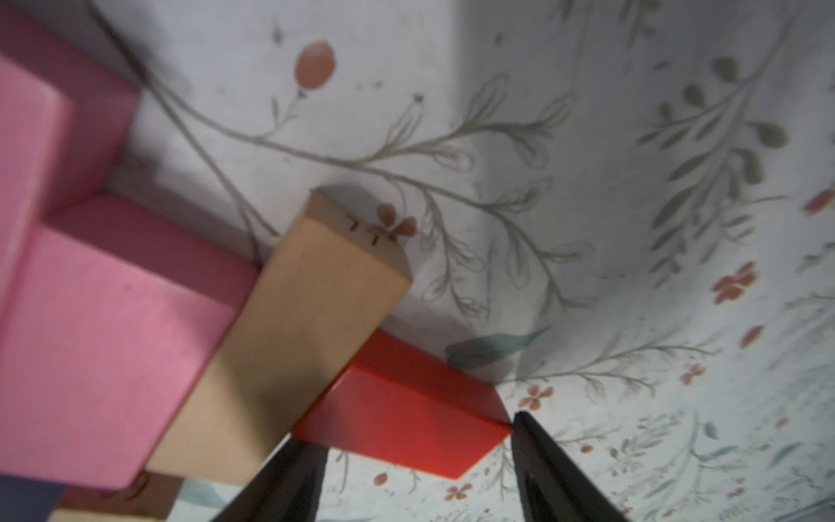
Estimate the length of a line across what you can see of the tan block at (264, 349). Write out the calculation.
Physical size: about 2.5 cm
Edges: (230, 327), (326, 390)
Size in the image = sqrt((326 - 230)^2 + (390 - 327)^2) = 115 px
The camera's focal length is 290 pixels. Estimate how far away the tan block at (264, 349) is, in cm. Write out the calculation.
Depth = focal length * physical size / size in the image = 290 * 2.5 / 115 = 6.3 cm
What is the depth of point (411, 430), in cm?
8.0
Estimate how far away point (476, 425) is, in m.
0.08
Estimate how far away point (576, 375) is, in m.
0.11
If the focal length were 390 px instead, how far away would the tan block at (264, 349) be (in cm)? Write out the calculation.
Depth = focal length * physical size / size in the image = 390 * 2.5 / 115 = 8.5 cm
